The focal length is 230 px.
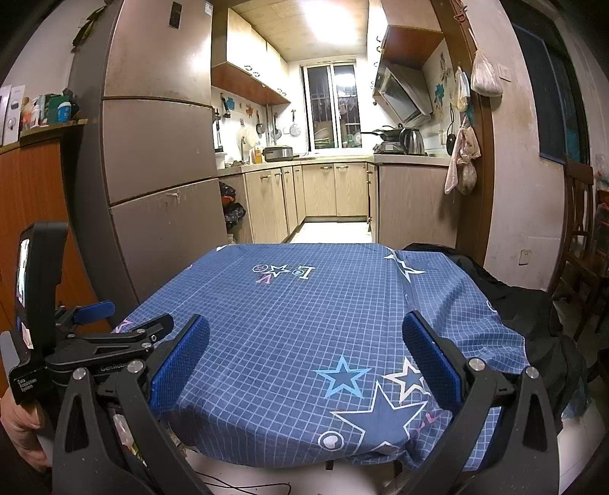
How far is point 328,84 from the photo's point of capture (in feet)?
8.682

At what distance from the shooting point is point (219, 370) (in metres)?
0.287

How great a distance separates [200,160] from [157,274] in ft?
1.632

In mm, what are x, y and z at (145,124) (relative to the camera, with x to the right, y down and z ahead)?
(-528, -418, 547)

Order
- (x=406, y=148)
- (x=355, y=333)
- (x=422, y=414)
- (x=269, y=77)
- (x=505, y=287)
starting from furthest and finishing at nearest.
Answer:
1. (x=269, y=77)
2. (x=406, y=148)
3. (x=505, y=287)
4. (x=355, y=333)
5. (x=422, y=414)

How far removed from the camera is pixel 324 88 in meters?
2.680

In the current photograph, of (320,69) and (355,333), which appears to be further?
(320,69)

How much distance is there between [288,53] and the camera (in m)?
2.214

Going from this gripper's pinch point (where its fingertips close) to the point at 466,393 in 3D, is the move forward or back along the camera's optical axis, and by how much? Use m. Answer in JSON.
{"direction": "back", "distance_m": 0.078}

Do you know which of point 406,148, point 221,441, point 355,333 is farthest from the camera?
point 406,148

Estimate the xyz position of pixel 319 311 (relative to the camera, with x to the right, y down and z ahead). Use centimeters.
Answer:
(2.3, 10.8, 40.8)

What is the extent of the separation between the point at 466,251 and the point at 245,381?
129.1 cm

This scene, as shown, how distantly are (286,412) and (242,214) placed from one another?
1.354 m

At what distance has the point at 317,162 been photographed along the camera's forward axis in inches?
104.96

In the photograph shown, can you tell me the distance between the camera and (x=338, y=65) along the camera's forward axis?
8.147ft

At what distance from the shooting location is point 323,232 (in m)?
2.555

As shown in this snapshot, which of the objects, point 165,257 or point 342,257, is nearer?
point 342,257

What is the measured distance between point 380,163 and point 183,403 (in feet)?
4.232

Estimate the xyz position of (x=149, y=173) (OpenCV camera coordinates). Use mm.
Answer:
(-516, -254, 609)

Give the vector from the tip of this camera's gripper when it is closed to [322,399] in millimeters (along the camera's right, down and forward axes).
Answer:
(18, 141, 109)

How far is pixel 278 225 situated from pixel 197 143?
1.219 m

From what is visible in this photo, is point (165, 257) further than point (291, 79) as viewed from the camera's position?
No

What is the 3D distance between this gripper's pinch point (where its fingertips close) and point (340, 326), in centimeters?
25.7

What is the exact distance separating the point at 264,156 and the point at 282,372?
269.8cm

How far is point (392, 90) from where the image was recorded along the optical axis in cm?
170.4

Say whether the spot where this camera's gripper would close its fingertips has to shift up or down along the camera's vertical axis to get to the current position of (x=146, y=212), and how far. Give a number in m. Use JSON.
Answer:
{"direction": "up", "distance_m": 0.163}

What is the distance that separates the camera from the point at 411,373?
25.5cm
